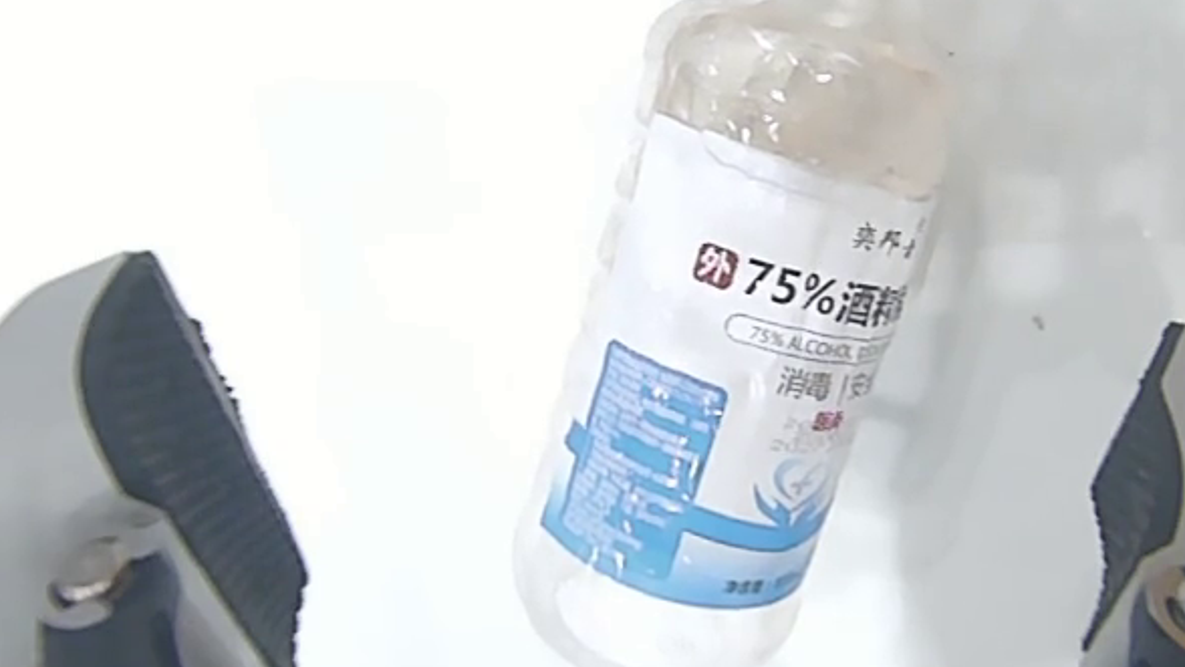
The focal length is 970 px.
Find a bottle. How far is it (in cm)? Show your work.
Pixel: (764, 252)
Endpoints: (616, 207), (914, 287)
Size in the image = √((914 − 616)² + (287 − 207)²) = 309 px
Actual size ≈ 5.8 cm
Depth = focal length × actual size ÷ size in the image = 970 × 5.8 ÷ 309 = 18.2 cm
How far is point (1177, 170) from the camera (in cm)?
21.5
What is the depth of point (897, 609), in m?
0.255
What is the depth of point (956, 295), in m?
0.230
